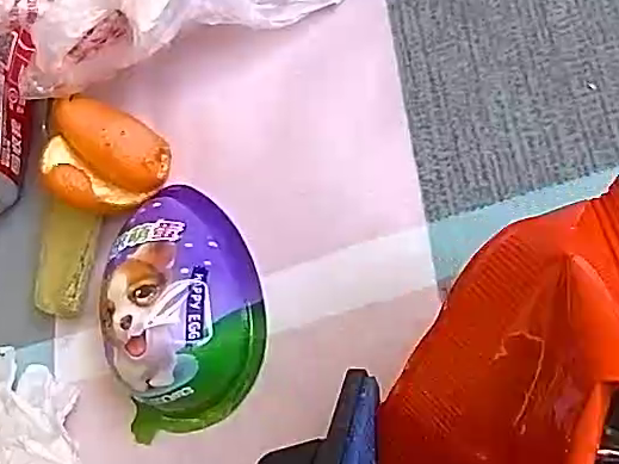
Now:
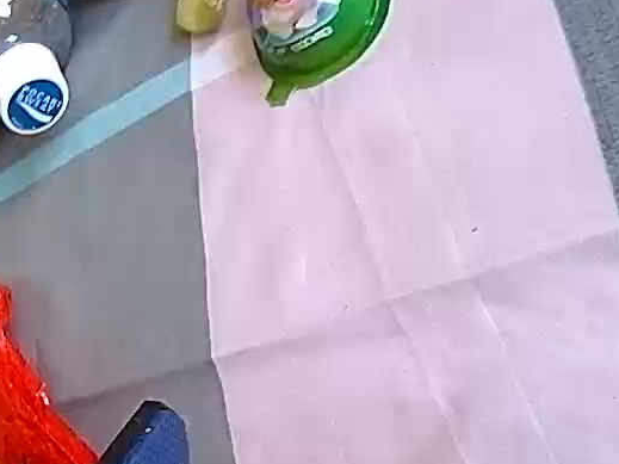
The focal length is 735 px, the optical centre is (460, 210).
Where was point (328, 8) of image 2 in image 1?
[186, 368]
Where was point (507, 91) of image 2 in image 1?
out of view
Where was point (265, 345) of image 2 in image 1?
out of view
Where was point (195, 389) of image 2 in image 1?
out of view
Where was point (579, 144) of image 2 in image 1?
out of view
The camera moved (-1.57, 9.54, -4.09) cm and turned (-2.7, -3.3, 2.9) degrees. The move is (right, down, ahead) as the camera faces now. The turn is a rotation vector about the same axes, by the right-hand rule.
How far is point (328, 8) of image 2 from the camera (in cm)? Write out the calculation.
Match in image 1: (186, 368)
Lens distortion: too large to triangulate
Depth by eye ≈ 21.6 cm
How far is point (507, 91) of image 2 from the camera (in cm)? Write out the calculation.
Match in image 1: out of view, so can't triangulate
Depth by eye ≈ 20.3 cm
